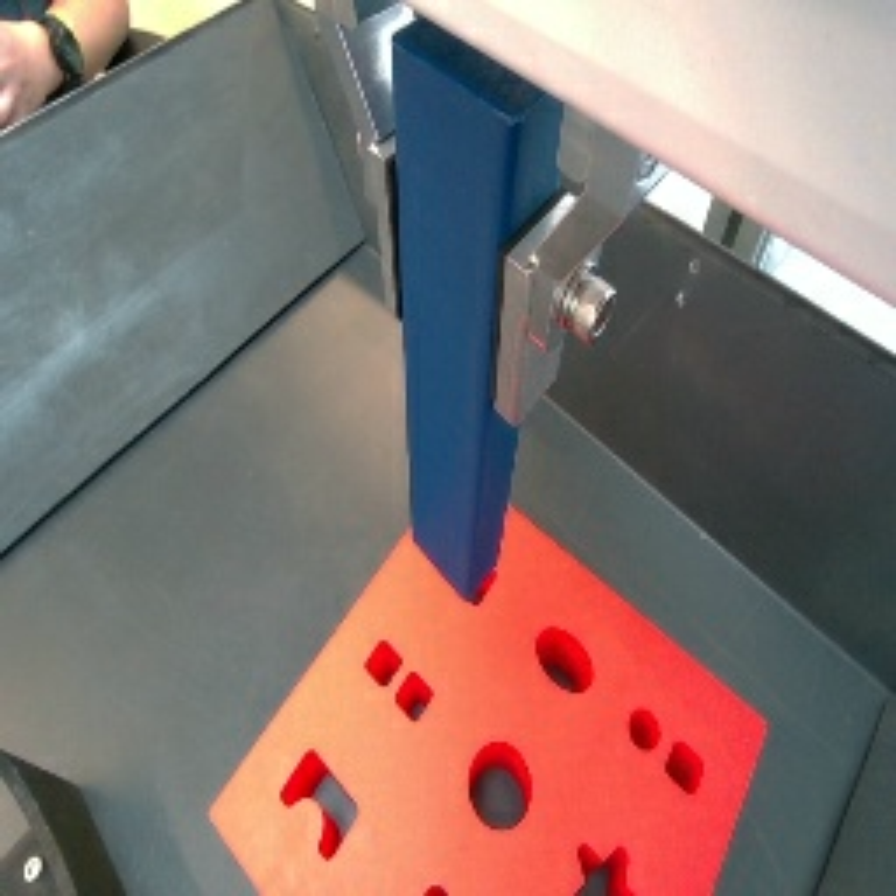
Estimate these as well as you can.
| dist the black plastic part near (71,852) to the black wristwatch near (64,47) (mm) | 869 |
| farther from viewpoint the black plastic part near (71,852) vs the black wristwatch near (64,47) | black wristwatch |
